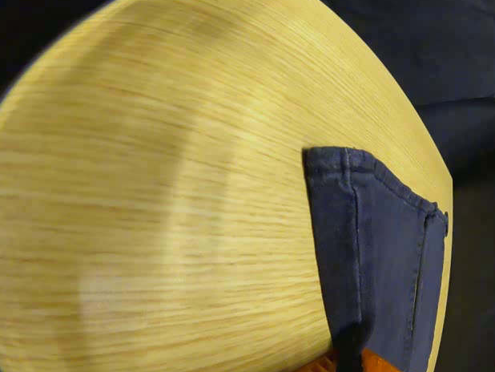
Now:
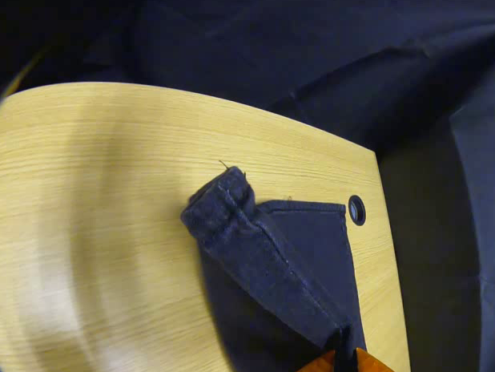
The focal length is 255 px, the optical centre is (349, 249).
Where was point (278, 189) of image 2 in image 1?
[430, 196]
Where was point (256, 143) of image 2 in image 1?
[426, 157]
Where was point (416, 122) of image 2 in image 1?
[494, 164]
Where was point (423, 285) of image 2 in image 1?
[469, 295]
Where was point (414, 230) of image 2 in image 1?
[474, 249]
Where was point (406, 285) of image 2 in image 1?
[454, 293]
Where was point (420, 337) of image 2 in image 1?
[452, 340]
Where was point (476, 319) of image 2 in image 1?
out of view
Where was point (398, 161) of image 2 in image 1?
[473, 191]
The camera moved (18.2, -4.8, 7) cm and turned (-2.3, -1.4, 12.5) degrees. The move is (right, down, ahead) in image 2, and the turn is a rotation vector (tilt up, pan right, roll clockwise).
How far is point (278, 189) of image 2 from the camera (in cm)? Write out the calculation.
Match in image 1: (430, 196)
Lens distortion: too large to triangulate
Depth by eye ≈ 27.3 cm
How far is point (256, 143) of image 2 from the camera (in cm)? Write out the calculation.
Match in image 1: (426, 157)
Lens distortion: too large to triangulate
Depth by eye ≈ 24.6 cm
